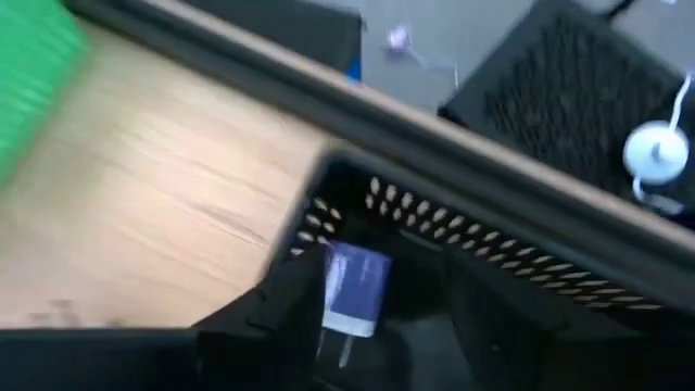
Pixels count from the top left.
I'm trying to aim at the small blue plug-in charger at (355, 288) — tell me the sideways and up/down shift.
I'd say 0.008 meters to the left and 0.024 meters down.

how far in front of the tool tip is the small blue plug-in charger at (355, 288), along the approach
Estimated 0.019 meters.

